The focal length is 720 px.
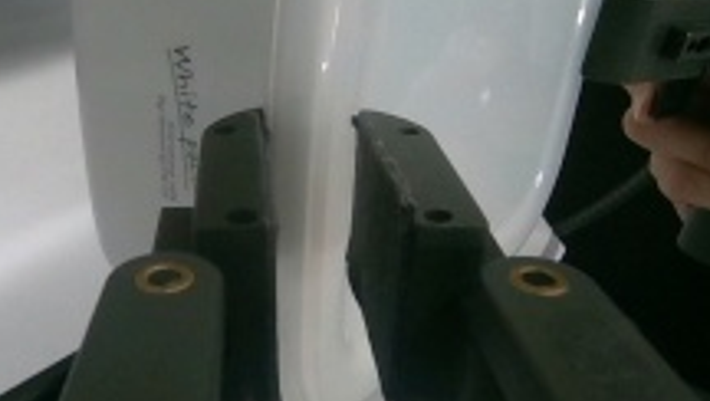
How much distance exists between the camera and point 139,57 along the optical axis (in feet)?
0.455

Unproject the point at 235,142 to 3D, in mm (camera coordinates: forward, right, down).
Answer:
(99, -17, -8)

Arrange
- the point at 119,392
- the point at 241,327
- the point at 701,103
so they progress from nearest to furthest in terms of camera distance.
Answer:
the point at 119,392
the point at 241,327
the point at 701,103

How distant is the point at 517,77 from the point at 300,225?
0.101 metres

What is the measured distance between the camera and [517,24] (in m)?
0.185

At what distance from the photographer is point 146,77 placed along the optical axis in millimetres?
139

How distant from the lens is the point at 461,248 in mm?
83

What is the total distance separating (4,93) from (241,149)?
0.722 feet

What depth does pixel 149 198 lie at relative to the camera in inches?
5.93

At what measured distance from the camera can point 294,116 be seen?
4.25 inches

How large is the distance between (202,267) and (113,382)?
1.9 centimetres

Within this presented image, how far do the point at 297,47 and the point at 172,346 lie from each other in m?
0.056

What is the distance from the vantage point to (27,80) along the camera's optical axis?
0.932 feet

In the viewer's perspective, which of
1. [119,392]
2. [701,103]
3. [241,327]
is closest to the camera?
[119,392]

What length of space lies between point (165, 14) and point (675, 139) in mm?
196

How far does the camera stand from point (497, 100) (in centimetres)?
19.4

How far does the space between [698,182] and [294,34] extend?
0.687 feet

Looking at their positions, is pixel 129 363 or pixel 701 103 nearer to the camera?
pixel 129 363

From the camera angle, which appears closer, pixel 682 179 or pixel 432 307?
pixel 432 307

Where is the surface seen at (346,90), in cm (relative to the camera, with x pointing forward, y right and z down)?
(11.0, -0.2, -1.7)

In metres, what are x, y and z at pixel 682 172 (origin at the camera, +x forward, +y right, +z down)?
(0.271, 0.116, -0.010)

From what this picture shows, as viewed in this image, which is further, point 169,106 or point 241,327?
point 169,106

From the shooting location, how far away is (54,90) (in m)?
0.292
